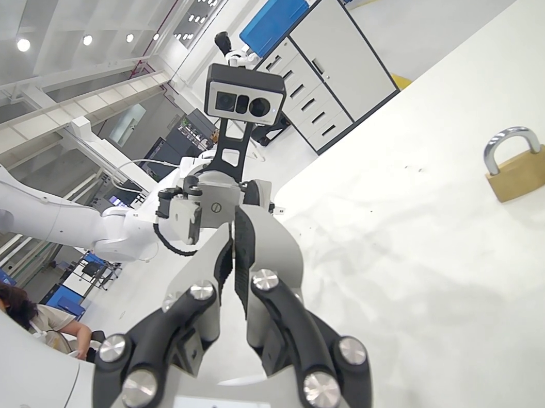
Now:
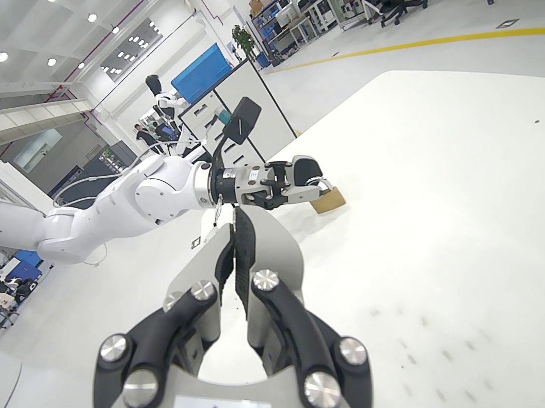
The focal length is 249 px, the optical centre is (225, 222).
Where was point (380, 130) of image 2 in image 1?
out of view
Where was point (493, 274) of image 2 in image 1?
out of view
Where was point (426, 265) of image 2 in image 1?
out of view
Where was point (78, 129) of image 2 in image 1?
[159, 101]
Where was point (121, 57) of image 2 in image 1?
[191, 21]
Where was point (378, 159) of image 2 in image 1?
out of view
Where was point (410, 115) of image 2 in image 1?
out of view
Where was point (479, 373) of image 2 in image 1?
out of view
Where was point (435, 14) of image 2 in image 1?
out of view
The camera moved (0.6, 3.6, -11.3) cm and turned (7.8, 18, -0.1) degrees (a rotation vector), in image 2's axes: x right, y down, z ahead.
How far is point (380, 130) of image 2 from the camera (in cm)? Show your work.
Match in image 1: out of view, so can't triangulate
Estimated depth ≈ 43.0 cm
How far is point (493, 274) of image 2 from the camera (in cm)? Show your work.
Match in image 1: out of view, so can't triangulate
Estimated depth ≈ 18.9 cm
